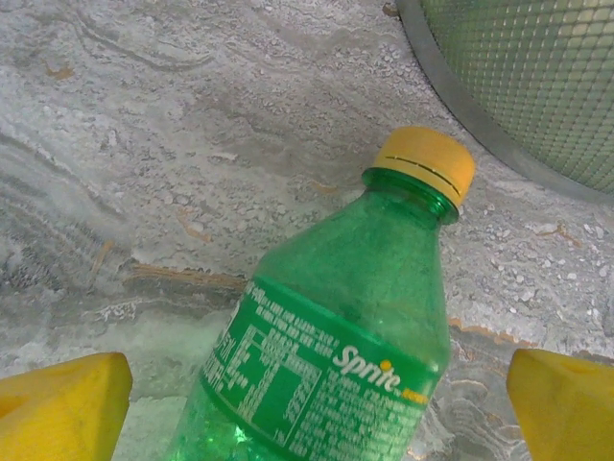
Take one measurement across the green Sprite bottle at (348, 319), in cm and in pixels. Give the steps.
Physical size ≈ 5.5 cm
Opposite edges: (254, 273), (446, 367)
Apparent size = √((446 − 254)² + (367 − 273)²) = 214 px
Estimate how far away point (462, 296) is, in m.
0.152
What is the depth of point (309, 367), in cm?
8.3
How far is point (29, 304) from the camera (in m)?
0.130
